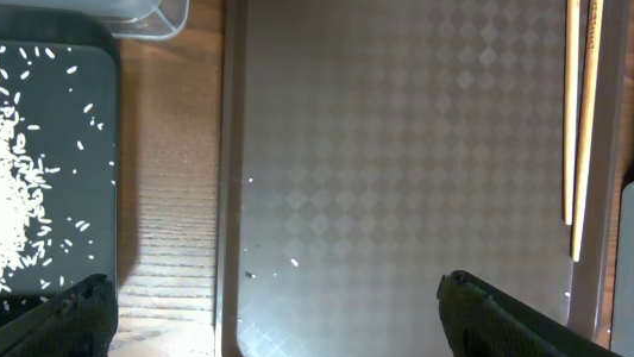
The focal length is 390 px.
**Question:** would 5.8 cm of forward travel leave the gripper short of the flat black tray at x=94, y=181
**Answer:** yes

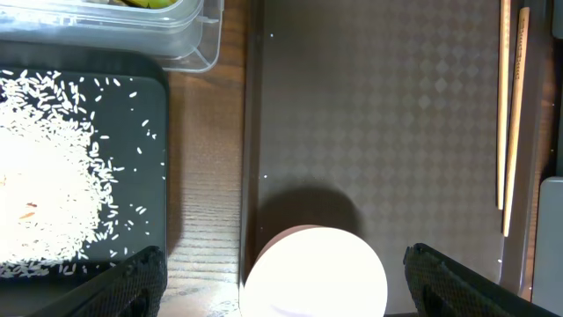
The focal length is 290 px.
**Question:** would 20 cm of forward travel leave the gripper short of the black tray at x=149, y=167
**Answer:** no

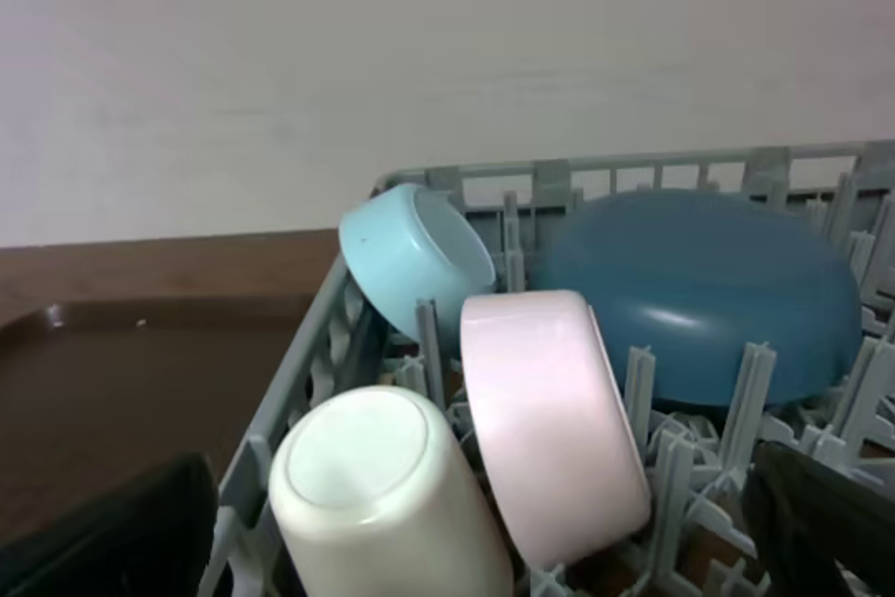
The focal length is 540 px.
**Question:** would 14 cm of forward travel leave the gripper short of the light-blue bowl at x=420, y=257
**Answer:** yes

